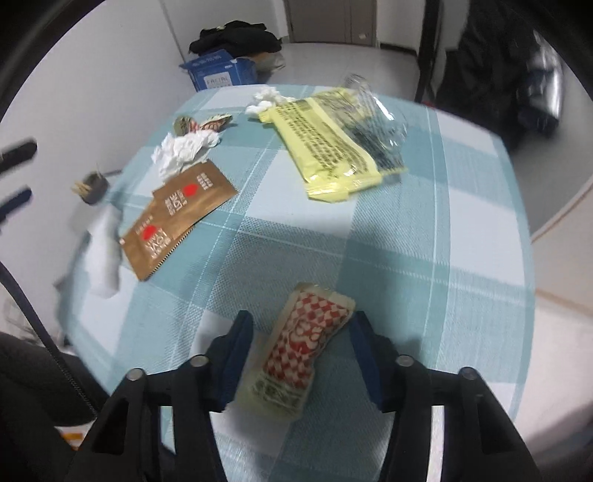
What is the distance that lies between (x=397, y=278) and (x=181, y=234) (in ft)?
0.487

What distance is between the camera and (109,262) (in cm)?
13.4

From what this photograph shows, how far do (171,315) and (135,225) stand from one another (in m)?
0.096

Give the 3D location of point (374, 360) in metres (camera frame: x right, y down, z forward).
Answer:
(0.027, 0.039, 0.077)

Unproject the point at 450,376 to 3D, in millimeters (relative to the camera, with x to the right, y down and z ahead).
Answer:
(58, 47, 67)

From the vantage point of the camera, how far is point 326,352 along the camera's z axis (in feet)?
0.373

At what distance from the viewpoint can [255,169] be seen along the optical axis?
0.552ft

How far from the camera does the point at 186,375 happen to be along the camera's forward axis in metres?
0.065

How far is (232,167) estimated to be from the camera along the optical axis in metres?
0.173

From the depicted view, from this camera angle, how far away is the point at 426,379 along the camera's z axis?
6.3cm

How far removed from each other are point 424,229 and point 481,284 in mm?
55

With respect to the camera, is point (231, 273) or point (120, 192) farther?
point (120, 192)

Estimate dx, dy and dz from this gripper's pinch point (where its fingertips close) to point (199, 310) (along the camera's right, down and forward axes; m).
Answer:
(-0.065, -0.003, 0.000)

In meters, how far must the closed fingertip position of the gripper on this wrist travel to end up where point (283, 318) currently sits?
0.014

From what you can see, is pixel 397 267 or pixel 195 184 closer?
pixel 397 267

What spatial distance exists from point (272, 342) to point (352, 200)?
0.102 meters

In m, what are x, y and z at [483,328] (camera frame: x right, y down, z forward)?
(0.111, 0.044, 0.103)

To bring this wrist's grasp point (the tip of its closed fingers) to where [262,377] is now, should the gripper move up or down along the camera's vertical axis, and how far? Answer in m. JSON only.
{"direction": "down", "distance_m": 0.028}

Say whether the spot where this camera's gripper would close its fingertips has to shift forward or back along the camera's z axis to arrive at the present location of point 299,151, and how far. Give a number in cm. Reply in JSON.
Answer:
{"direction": "forward", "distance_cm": 2.2}

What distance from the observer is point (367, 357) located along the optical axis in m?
0.084

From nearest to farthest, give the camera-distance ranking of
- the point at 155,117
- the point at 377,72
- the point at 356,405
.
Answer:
1. the point at 356,405
2. the point at 155,117
3. the point at 377,72

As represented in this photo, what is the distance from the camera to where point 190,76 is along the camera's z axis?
31.47 inches

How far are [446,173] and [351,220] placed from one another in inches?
3.83

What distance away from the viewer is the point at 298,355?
11.0 cm

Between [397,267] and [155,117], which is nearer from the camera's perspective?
[397,267]

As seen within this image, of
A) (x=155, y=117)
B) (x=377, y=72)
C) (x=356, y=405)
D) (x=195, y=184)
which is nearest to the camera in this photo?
(x=356, y=405)

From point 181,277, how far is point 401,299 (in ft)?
0.459
